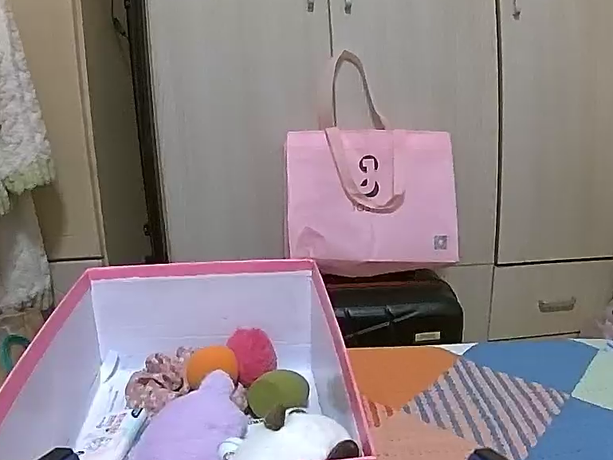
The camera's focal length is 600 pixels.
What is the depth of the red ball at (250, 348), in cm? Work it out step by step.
Actual size ≈ 4.3 cm
Edge pixels: (244, 328), (260, 376)
Size in pixels = √((260 − 244)² + (376 − 328)²) = 51 px
Depth = focal length × actual size / size in pixels = 600 × 4.3 / 51 = 50.6 cm
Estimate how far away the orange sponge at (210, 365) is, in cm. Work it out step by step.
Actual size ≈ 4.1 cm
Edge pixels: (185, 369), (237, 362)
Size in pixels = √((237 − 185)² + (369 − 362)²) = 52 px
Depth = focal length × actual size / size in pixels = 600 × 4.1 / 52 = 47.3 cm
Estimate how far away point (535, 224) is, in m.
1.204
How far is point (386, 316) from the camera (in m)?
1.027
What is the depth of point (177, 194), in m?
1.152
